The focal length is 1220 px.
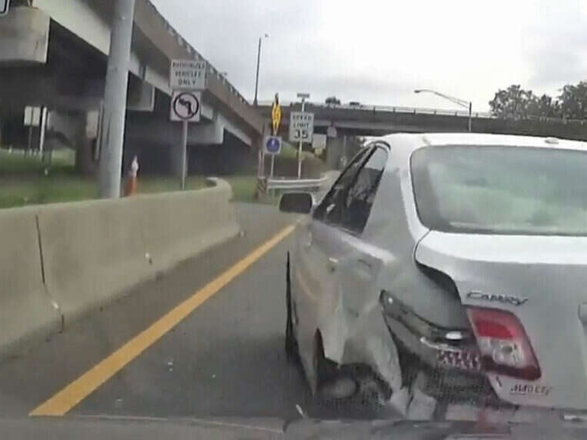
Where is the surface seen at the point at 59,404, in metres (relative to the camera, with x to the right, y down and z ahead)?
(-1.29, 1.02, 6.72)

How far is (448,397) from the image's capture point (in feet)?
13.5

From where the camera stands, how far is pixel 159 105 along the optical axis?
5665 centimetres

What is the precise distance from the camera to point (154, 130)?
6382 centimetres

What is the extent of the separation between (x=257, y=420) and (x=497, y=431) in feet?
2.89

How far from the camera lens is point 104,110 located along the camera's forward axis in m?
18.5

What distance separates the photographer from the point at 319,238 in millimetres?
6730

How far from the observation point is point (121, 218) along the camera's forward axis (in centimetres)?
1239

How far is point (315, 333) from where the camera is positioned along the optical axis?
6089mm

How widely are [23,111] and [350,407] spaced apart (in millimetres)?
68799

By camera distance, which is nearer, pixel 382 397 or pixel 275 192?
pixel 382 397

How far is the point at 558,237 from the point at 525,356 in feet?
2.31

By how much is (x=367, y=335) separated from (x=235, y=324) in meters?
5.50

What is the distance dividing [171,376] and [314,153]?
67220 millimetres

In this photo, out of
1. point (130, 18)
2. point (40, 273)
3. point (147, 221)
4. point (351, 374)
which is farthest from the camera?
point (130, 18)

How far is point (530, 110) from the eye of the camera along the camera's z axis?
239 ft

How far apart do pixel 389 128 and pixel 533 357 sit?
70.3m

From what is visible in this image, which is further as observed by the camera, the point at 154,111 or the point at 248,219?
the point at 154,111

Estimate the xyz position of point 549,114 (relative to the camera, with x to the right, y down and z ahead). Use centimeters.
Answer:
(1424, -584, 6808)

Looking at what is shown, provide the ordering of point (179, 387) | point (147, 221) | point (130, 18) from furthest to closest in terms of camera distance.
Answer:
point (130, 18), point (147, 221), point (179, 387)

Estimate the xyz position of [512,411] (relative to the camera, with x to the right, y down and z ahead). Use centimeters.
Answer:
(73, 64, 407)

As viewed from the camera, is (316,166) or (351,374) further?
(316,166)

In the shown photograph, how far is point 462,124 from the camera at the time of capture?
64.4 metres
